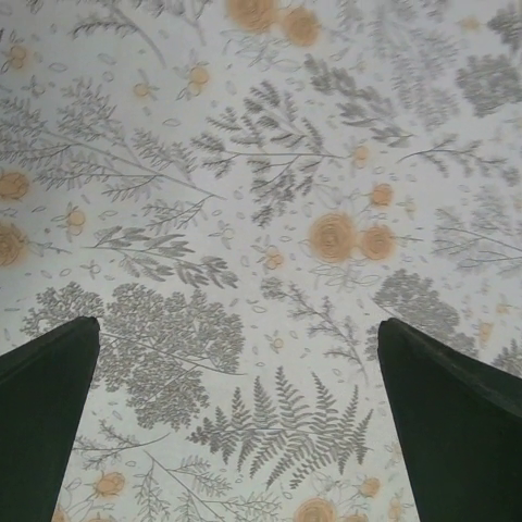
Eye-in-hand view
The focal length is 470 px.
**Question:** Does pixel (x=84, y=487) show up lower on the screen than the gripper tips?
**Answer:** Yes.

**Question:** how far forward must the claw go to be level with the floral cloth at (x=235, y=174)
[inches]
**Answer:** 7.5 in.

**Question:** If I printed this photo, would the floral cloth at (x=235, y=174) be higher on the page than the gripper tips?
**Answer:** Yes.

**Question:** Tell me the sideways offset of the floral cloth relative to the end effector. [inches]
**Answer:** Left by 0.2 in.

